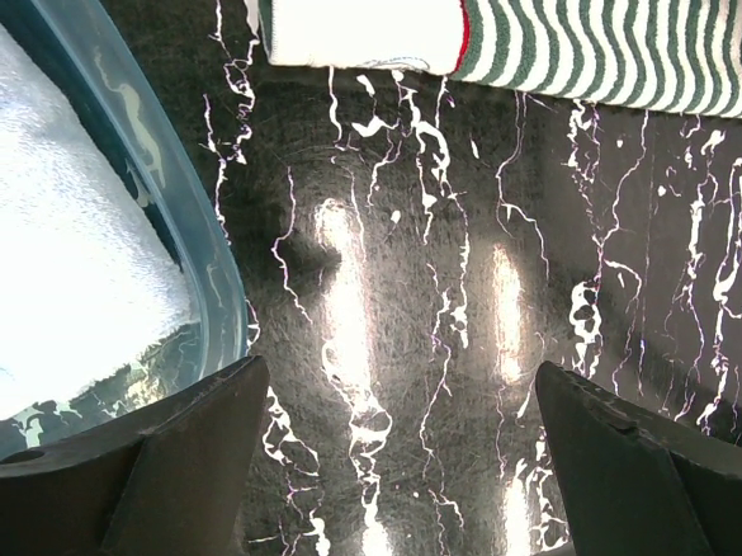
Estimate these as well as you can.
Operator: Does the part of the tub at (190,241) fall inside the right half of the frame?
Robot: no
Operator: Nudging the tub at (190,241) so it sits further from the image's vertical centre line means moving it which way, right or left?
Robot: left
